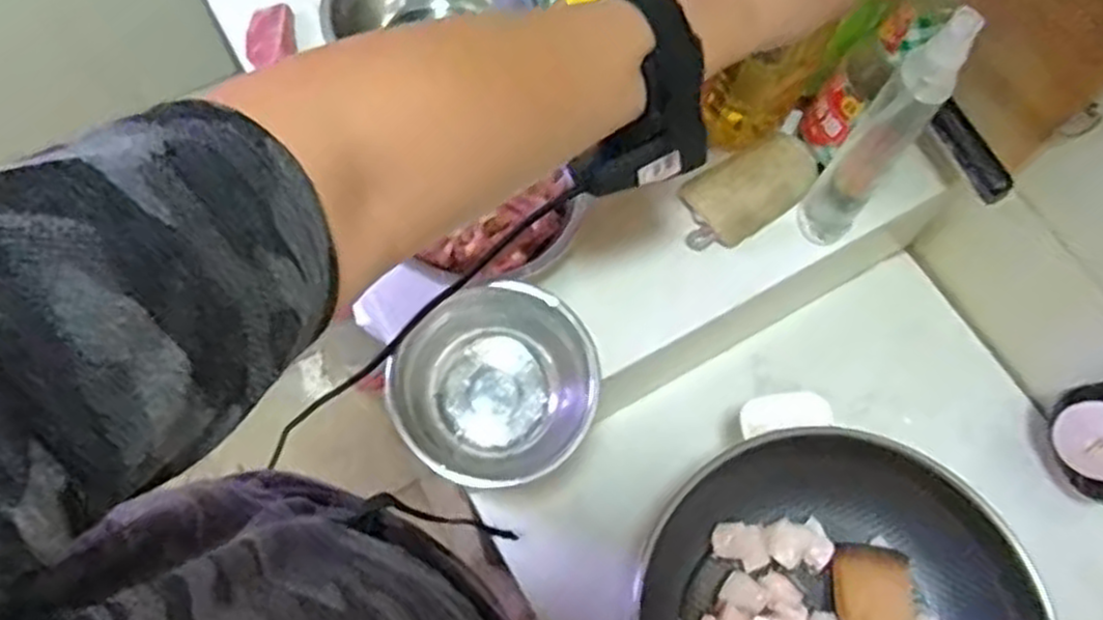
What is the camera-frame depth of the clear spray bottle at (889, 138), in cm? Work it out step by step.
Opposite edges: (977, 12), (805, 237)
True size parallel to the image plane ≈ 17.8 cm
Size in the image = sqrt((977 - 805)^2 + (237 - 12)^2) = 283 px
Focal length ≈ 810 px
Depth = focal length * true size / size in the image = 810 * 17.8 / 283 = 50.9 cm
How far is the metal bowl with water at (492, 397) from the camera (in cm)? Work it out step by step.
Opposite edges: (385, 382), (600, 382)
True size parallel to the image plane ≈ 13.9 cm
Size in the image = 600 - 385 = 215 px
Depth = focal length * true size / size in the image = 810 * 13.9 / 215 = 52.4 cm
